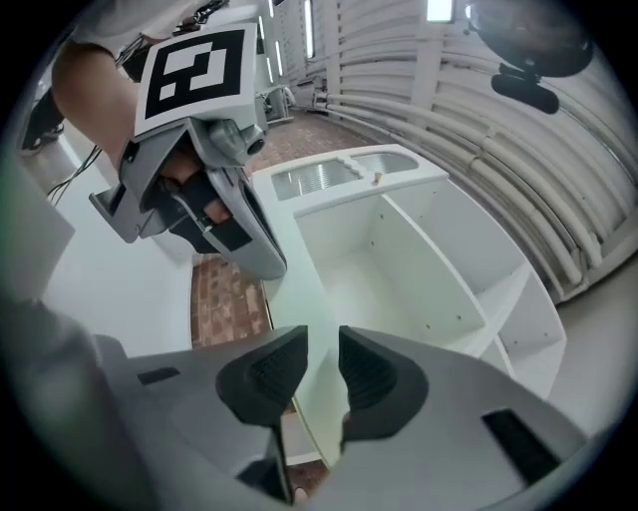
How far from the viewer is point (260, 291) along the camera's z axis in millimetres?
578

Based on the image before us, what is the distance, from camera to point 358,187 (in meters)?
0.363

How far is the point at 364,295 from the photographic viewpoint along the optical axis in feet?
1.554

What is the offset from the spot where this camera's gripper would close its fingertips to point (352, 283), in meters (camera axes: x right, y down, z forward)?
(0.110, 0.045, 0.393)

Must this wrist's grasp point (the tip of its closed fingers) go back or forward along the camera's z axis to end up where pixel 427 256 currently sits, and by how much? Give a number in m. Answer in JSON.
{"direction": "forward", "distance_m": 0.187}

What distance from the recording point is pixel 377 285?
0.486m

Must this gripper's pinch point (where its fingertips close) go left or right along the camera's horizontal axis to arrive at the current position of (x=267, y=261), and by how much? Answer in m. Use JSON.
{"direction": "left", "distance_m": 0.037}

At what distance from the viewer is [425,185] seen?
417mm

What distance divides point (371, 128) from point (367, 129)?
0.479 ft

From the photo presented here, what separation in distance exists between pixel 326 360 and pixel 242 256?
11.4cm

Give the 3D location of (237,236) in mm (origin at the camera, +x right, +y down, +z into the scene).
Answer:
(-57, -13, 94)

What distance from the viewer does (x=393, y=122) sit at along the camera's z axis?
3.537 ft

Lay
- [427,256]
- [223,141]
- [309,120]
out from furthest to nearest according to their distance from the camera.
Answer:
[309,120] → [427,256] → [223,141]

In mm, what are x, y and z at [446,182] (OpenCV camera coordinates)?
(454, -267, 428)

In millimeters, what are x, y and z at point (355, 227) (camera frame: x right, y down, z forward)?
(104, -86, 456)

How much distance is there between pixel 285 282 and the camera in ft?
0.469

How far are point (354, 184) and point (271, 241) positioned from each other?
12.84 inches

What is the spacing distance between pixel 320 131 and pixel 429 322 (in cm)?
235.4

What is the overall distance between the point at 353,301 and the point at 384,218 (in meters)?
0.273

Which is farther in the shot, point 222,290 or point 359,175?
point 222,290

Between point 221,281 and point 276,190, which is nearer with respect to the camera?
point 276,190

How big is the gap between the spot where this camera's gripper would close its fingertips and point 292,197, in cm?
34.5

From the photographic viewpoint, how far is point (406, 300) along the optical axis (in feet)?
1.381

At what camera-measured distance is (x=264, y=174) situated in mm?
455

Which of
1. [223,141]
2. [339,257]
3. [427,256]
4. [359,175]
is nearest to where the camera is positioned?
[223,141]

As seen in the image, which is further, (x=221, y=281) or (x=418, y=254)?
(x=221, y=281)

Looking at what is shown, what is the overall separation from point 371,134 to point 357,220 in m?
1.820
